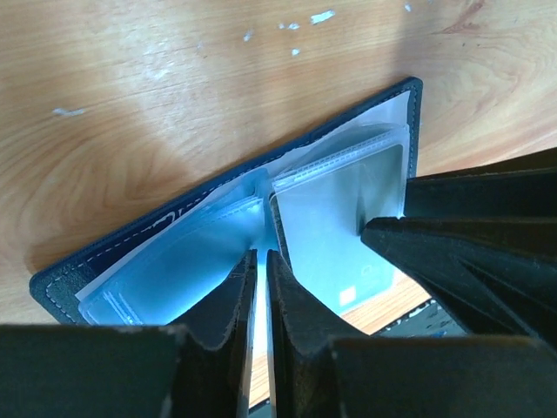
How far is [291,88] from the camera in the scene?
0.125m

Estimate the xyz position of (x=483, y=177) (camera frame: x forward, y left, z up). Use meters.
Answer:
(0.131, -0.070, 0.011)

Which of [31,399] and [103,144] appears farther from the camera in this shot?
[103,144]

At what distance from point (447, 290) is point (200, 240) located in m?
0.094

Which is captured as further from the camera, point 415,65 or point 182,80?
point 415,65

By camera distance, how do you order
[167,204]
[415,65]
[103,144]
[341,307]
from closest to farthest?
[103,144], [167,204], [415,65], [341,307]

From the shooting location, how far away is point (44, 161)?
0.094m

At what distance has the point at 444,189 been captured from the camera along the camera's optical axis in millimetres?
143

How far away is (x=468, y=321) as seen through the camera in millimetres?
139

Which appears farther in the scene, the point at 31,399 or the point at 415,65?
the point at 415,65

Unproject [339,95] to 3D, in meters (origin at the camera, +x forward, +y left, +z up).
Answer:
(0.138, -0.022, 0.041)

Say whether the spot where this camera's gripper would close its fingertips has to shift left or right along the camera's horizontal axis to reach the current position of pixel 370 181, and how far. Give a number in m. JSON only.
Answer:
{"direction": "right", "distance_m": 0.045}

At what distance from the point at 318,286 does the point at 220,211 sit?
6.6 cm

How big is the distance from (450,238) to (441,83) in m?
0.080

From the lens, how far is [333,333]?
0.240 ft

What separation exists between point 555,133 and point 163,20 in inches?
10.94

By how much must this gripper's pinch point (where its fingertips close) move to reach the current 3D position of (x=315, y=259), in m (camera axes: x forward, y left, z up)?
(0.011, -0.023, -0.002)

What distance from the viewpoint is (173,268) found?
4.96 inches

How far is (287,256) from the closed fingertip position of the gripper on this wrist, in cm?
1.1

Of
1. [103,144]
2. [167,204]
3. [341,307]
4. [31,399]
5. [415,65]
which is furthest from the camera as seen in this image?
[341,307]

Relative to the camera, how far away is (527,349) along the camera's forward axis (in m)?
0.033

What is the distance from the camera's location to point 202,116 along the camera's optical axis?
0.112 metres

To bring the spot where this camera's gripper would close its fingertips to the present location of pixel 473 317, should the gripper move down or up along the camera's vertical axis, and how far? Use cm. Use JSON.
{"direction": "down", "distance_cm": 2.0}

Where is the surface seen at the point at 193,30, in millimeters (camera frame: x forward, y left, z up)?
(98, 22, 47)

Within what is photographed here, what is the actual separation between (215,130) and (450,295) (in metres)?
0.106

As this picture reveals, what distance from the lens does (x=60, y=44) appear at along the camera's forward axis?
83 mm

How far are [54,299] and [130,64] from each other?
0.240 feet
